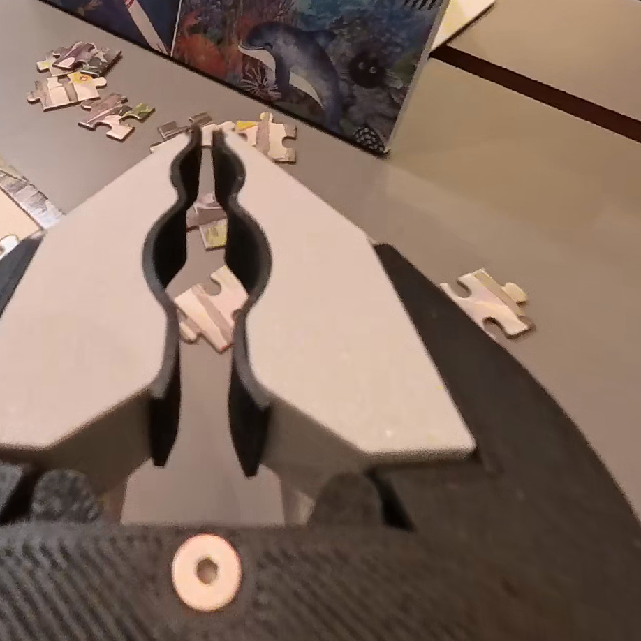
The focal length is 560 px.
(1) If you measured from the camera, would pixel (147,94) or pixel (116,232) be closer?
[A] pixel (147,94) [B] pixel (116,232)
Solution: [B]
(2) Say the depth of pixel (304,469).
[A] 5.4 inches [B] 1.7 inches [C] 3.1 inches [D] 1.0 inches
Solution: [C]
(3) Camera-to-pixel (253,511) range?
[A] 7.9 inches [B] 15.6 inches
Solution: [A]
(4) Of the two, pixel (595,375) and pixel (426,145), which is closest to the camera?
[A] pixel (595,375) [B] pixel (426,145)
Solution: [A]
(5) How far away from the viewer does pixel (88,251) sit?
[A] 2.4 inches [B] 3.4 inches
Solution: [B]
